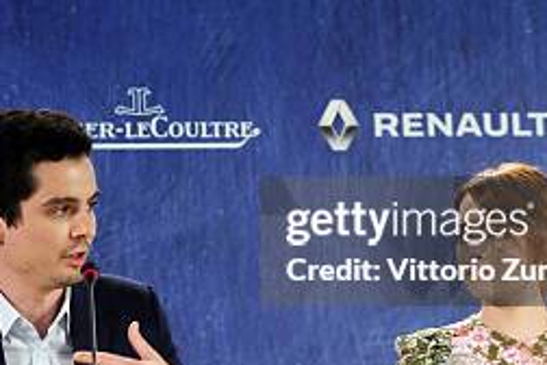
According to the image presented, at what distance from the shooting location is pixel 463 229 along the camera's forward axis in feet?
25.1

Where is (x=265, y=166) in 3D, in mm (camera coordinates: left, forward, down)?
(16, 7592, -33)

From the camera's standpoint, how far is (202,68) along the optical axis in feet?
24.8

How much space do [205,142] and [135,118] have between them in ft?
0.49

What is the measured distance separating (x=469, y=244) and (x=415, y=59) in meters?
0.39

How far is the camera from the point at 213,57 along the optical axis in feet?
24.8

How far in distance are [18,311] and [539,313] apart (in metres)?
1.08

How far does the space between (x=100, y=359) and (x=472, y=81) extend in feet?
4.14

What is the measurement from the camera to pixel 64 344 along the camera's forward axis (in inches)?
272

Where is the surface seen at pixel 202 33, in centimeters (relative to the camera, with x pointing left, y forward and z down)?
(14, 758, -30)

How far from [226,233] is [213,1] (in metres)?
0.47

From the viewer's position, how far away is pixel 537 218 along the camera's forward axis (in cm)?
776

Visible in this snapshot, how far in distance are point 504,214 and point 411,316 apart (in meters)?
0.35

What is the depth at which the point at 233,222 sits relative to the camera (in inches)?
298

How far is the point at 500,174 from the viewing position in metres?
7.64

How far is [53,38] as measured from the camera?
7.57 meters

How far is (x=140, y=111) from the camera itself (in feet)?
24.9

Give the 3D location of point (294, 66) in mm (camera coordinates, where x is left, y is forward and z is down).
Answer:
(-42, 7604, -238)
